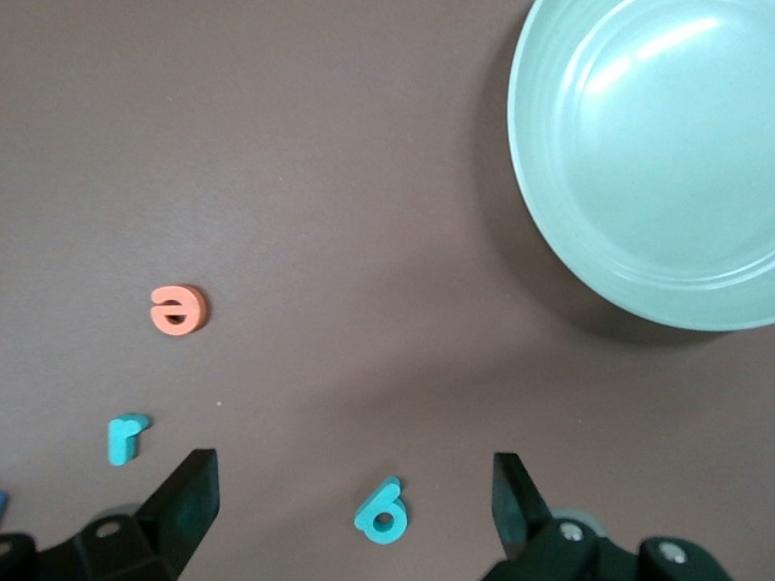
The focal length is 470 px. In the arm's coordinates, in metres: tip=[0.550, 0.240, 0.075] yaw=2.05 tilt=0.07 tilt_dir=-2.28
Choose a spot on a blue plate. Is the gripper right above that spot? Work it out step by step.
Blue plate: at (642, 99)
Where the gripper would land: (372, 397)
Gap right in the picture ≈ 0.133 m
Gap up in the picture ≈ 0.148 m
Picture right, in the arm's axes = (cos(yaw), sin(yaw)) = (cos(2.05), sin(2.05)) = (-0.461, 0.887)
Picture up, in the arm's axes = (-sin(yaw), cos(yaw)) = (-0.887, -0.461)
Move = gap right · picture right + gap up · picture up = 0.133 · (-0.461, 0.887) + 0.148 · (-0.887, -0.461) = (-0.193, 0.050) m
New position = tip + move = (0.550, 0.240) + (-0.193, 0.050) = (0.357, 0.290) m
Distance to move = √((-0.193)² + 0.050²) = 0.199 m
Lined up (within 0.02 m)? 0.199 ≥ 0.02, so no
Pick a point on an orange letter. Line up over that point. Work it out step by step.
Orange letter: at (178, 314)
Where the gripper would land: (372, 397)
Gap right in the picture ≈ -0.097 m
Gap up in the picture ≈ 0.046 m
Picture right, in the arm's axes = (cos(yaw), sin(yaw)) = (cos(2.05), sin(2.05)) = (-0.461, 0.887)
Picture up, in the arm's axes = (-sin(yaw), cos(yaw)) = (-0.887, -0.461)
Move = gap right · picture right + gap up · picture up = -0.097 · (-0.461, 0.887) + 0.046 · (-0.887, -0.461) = (0.004, -0.107) m
New position = tip + move = (0.550, 0.240) + (0.004, -0.107) = (0.554, 0.133) m
Distance to move = √(0.004² + (-0.107)²) = 0.107 m
Lined up before the move (within 0.02 m)? 0.107 ≥ 0.02, so no
